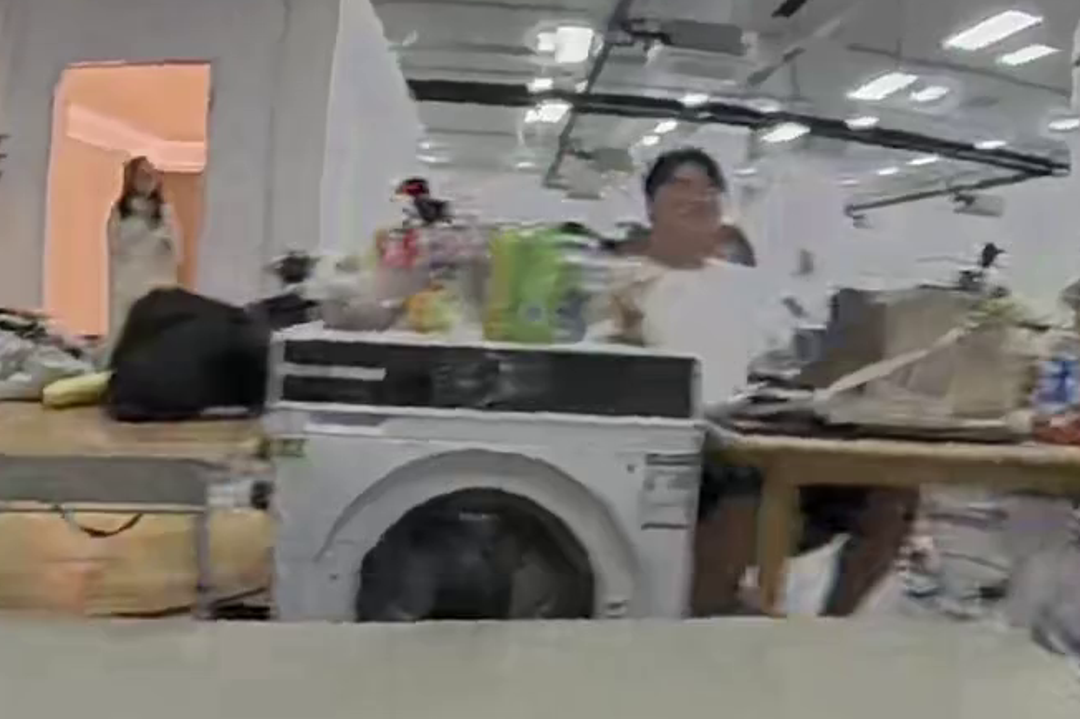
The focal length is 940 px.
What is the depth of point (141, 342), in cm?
110.2
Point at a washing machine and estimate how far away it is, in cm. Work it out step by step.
Pixel: (487, 482)
Edge pixels: (271, 472), (696, 481)
Size in pixels = √((696 - 271)² + (481 - 472)²) = 425 px
Real size ≈ 57.9 cm
Distance = focal length × real size / size in pixels = 940 × 57.9 / 425 = 128.1 cm
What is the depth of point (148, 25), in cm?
522.5
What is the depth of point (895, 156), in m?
8.001
